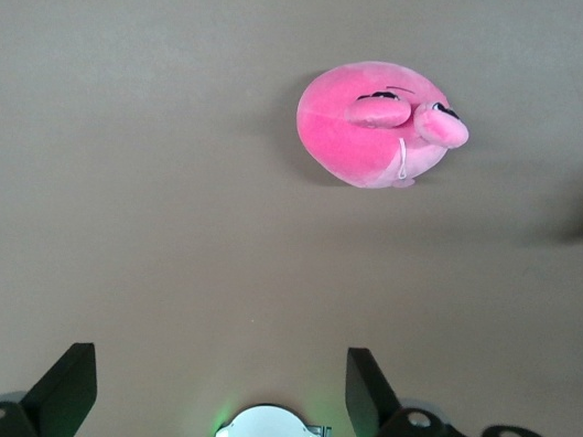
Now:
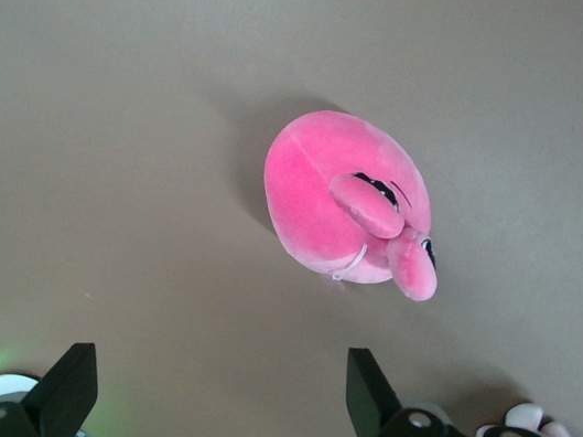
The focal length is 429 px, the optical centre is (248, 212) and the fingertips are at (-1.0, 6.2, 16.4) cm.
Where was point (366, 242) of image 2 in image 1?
[400, 136]
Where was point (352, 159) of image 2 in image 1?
[350, 93]
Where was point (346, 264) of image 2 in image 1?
[399, 161]
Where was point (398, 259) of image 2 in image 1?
[425, 129]
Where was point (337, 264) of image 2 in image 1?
[394, 165]
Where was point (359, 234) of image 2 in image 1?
[391, 134]
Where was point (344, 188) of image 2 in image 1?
[353, 112]
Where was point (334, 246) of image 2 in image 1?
[382, 155]
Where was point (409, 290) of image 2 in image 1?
[447, 142]
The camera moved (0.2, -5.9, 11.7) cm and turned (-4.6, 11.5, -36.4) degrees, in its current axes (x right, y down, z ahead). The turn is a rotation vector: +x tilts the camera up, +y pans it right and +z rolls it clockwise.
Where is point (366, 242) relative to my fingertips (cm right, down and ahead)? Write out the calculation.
In image 1: (400, 136)
Lens distortion: small
With the camera's turn undone = (400, 136) rotated by (4.6, -11.5, 36.4) degrees = (339, 183)
Parallax in y = 183 - 242 = -59 px
Pixels from centre = 183 - 212 = -29 px
Depth = (focal length × move down - pixels from centre × move ahead) / parallax = (429 × (-5.9) - (-29) × 11.7) / (-59) = (-2531.1 - (-339.3)) / (-59) = -2191.8 / (-59) = 37.1 cm
Right of the camera = (x - centre x) × depth / focal length = (366 - 248) × 37.1 / 429 = 10.2 cm
Down from the camera = (y - centre y) × depth / focal length = (242 - 212) × 37.1 / 429 = 2.6 cm
From the fingertips = (right, down, depth) - fingertips = (10.2, 2.6, 37.1) - (-1.0, 6.2, 16.4) = (11.2, -3.6, 20.7) cm
If I closed now, would that point be between the fingertips? no
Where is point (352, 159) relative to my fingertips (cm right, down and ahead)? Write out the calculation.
In image 1: (350, 93)
Lens distortion: small
With the camera's turn undone = (350, 93) rotated by (4.6, -11.5, 36.4) degrees = (328, 120)
Parallax in y = 120 - 159 = -39 px
Pixels from centre = 120 - 212 = -92 px
Depth = (focal length × move down - pixels from centre × move ahead) / parallax = (429 × (-5.9) - (-92) × 11.7) / (-39) = (-2531.1 - (-1076.4)) / (-39) = -1454.7 / (-39) = 37.3 cm
Right of the camera = (x - centre x) × depth / focal length = (352 - 248) × 37.3 / 429 = 9.0 cm
Down from the camera = (y - centre y) × depth / focal length = (159 - 212) × 37.3 / 429 = -4.6 cm
From the fingertips = (right, down, depth) - fingertips = (9.0, -4.6, 37.3) - (-1.0, 6.2, 16.4) = (10.0, -10.8, 20.9) cm
If I closed now, would that point be between the fingertips? no
